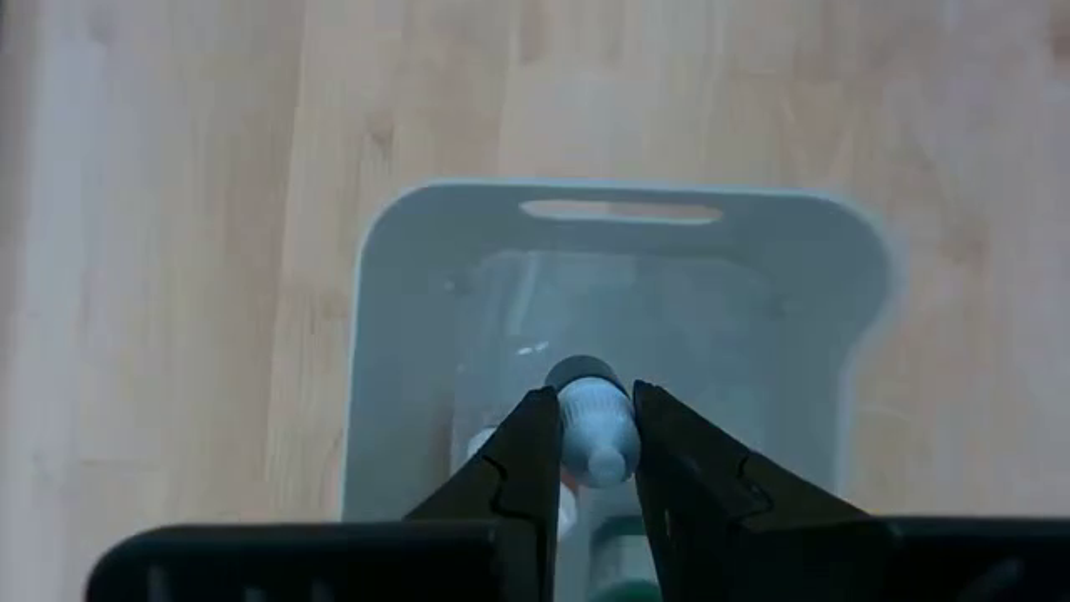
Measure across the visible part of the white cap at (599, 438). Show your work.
Actual span: about 1.9 cm
Edge pixels: (596, 378), (602, 486)
Span in pixels = sqrt((602 - 596)^2 + (486 - 378)^2) = 108 px
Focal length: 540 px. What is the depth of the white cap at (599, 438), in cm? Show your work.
Depth = focal length * actual span / span in pixels = 540 * 1.9 / 108 = 9.5 cm
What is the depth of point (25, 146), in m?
0.26
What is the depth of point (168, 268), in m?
0.24
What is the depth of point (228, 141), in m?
0.24
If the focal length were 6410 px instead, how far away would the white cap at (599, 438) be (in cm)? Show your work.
Depth = focal length * actual span / span in pixels = 6410 * 1.9 / 108 = 112.8 cm
